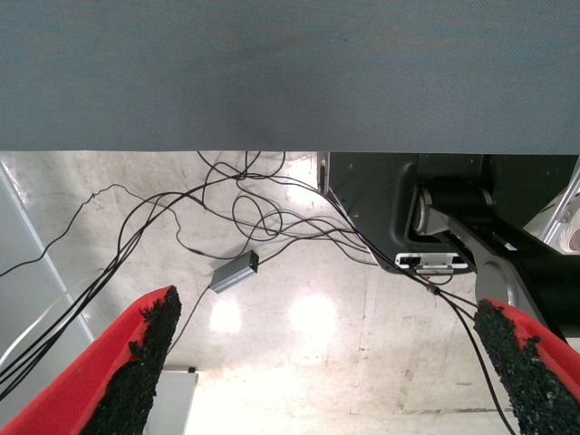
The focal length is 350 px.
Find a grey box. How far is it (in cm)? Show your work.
Location: (234, 270)
Edges: (209, 285), (259, 258)
Size in the image = sqrt((259 - 209)**2 + (285 - 258)**2) = 57 px
Physical size ~ 22.5 cm
Distance = focal length * physical size / size in the image = 350 * 22.5 / 57 = 138.2 cm
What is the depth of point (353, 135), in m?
0.213
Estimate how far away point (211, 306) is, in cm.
164.4
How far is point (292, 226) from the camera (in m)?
1.355
